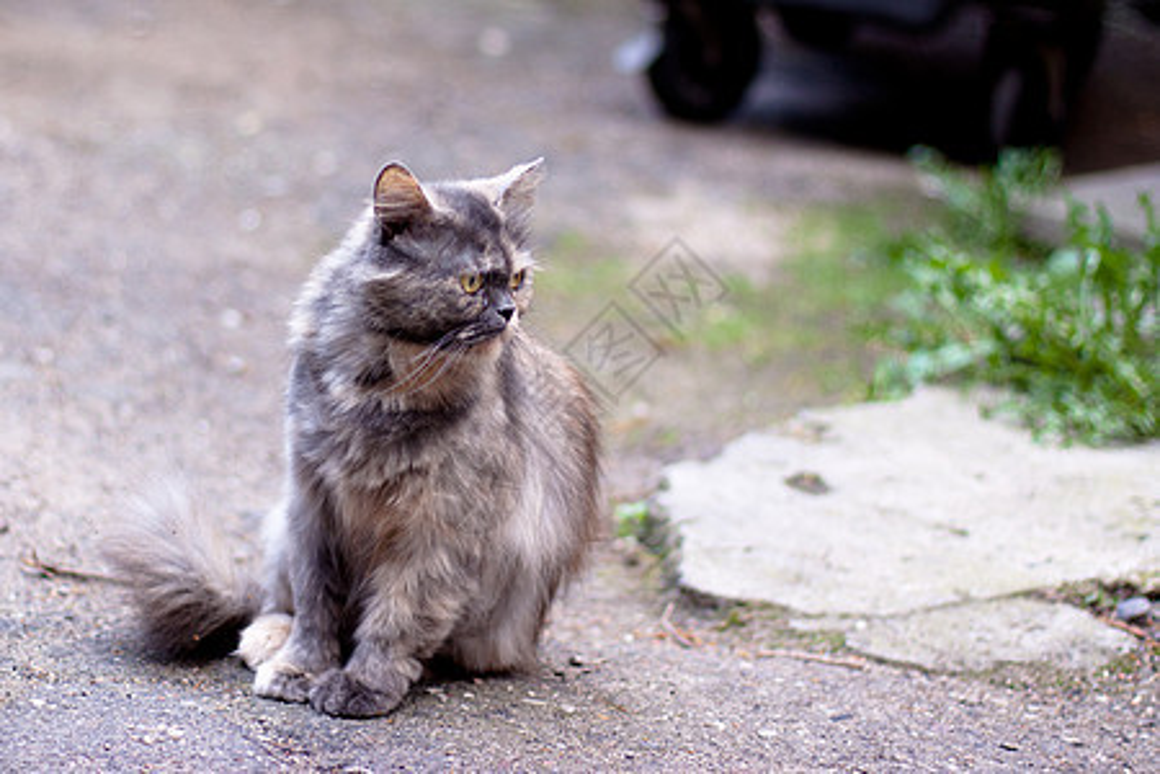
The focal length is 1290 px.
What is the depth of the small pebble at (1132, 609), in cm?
339.3
